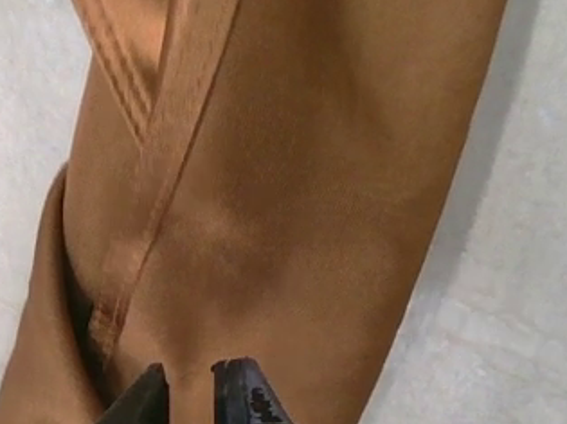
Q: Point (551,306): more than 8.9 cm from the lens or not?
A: Yes
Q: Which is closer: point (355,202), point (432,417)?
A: Point (355,202)
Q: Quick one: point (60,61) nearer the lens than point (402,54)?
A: No
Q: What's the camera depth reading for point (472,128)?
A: 17.3 cm
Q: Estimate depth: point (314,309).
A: 16.6 cm
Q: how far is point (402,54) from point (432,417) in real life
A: 9.4 cm
